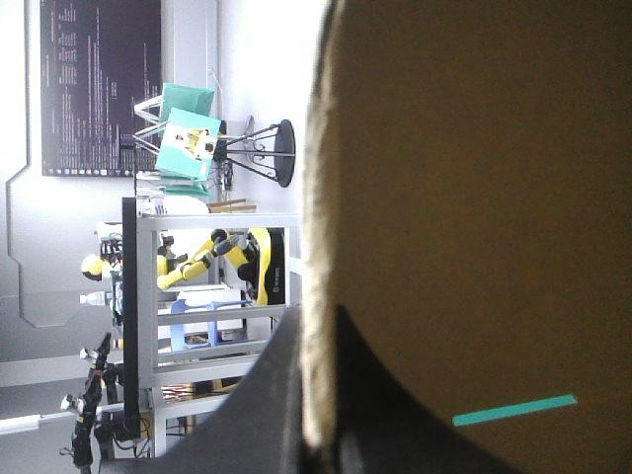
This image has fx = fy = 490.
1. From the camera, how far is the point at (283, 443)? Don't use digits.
six centimetres
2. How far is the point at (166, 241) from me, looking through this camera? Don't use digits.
three hundred forty-seven centimetres
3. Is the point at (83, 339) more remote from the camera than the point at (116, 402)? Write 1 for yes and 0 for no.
1
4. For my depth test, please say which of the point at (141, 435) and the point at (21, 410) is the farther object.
the point at (21, 410)
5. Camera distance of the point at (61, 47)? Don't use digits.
four hundred seventy-eight centimetres
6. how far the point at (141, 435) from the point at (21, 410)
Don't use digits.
three hundred sixty-five centimetres
